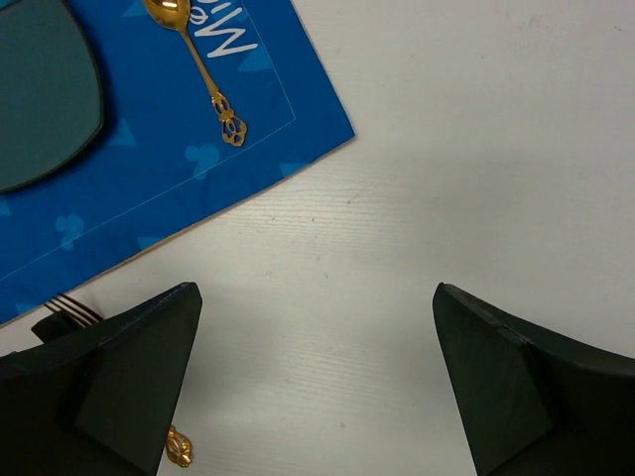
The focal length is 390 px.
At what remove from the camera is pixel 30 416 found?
0.208 feet

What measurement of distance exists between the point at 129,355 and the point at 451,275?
28.3 centimetres

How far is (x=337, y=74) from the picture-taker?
356 millimetres

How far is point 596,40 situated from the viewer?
32.2 centimetres

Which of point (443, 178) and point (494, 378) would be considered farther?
point (443, 178)

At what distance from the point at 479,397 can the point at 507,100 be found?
30.1 cm

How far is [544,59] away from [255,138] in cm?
25.9

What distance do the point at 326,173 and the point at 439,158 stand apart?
3.85 inches

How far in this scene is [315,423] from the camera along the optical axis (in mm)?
338

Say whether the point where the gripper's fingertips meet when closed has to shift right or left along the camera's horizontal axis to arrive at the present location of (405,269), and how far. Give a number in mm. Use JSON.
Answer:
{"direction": "right", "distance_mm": 78}

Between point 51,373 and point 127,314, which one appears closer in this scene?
point 51,373

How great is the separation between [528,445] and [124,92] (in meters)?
0.43

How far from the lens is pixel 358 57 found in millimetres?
354

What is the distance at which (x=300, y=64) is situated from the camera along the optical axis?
36.1 centimetres

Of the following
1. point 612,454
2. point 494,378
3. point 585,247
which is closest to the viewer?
point 612,454

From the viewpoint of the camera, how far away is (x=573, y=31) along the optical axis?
0.33 metres

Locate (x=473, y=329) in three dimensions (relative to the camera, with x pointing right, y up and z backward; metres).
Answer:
(0.045, -0.026, -0.109)

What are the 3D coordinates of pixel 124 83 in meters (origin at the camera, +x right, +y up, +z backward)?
(-0.191, 0.154, -0.390)

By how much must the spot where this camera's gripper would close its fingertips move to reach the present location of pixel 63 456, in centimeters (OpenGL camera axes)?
(-4.7, -2.1, 7.6)

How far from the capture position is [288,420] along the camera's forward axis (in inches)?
13.46

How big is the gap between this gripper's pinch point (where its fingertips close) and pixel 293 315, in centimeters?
20.5

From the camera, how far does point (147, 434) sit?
0.10 metres

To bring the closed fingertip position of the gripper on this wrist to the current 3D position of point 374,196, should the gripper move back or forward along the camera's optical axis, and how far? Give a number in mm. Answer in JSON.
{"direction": "forward", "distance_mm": 194}

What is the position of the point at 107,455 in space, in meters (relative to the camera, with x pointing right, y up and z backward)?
(-0.046, -0.049, -0.086)

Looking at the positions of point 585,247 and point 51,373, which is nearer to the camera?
point 51,373

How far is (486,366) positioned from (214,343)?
29.8 cm

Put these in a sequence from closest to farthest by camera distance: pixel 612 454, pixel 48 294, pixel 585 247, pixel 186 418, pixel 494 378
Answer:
pixel 612 454, pixel 494 378, pixel 585 247, pixel 186 418, pixel 48 294
